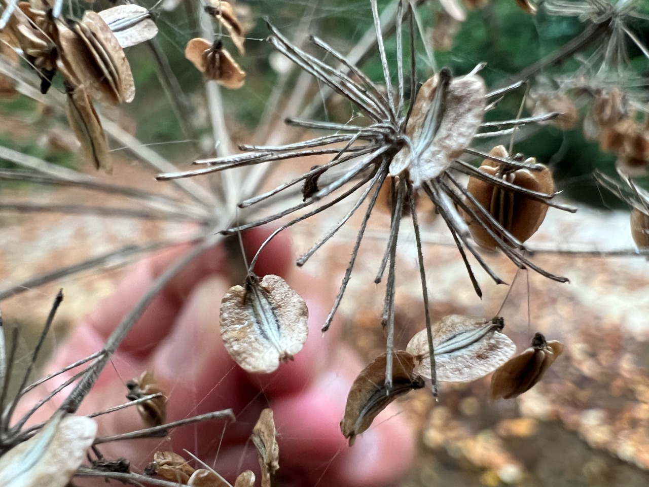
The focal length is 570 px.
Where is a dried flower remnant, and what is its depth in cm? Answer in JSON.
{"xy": [461, 348], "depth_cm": 5.8}
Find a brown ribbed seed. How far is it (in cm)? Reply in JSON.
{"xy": [508, 201], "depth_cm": 5.7}
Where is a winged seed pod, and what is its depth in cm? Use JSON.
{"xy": [440, 125], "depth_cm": 4.4}
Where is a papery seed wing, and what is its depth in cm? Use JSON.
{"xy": [263, 324], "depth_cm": 5.4}
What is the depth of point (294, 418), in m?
0.068
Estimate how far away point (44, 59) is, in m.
0.055
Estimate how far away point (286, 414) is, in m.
0.068
